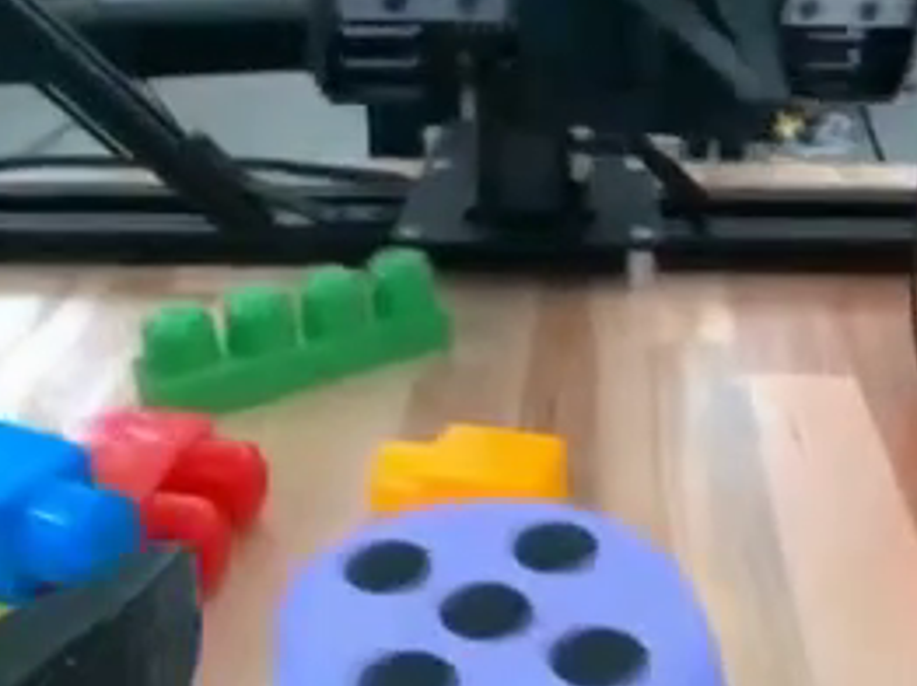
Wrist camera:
Question: How much jaw opening does the green brick seen at column 337, row 327 require (centimetres)?
Answer: 3.9

Question: The green brick seen at column 337, row 327: how long (centimetres)?
Answer: 12.4

Question: At what distance from the camera does the green brick seen at column 337, row 327 appear (centimetres)?
Answer: 45.2

